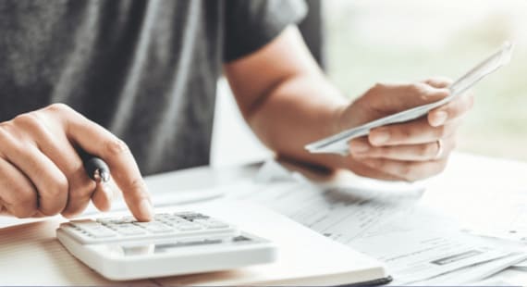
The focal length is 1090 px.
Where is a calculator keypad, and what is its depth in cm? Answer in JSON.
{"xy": [148, 229], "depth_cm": 83.6}
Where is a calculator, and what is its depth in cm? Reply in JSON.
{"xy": [162, 245], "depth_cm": 79.7}
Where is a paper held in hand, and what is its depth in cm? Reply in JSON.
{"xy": [414, 112], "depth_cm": 104.4}
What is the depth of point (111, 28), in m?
1.431
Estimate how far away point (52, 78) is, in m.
1.361
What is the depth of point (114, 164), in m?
0.915
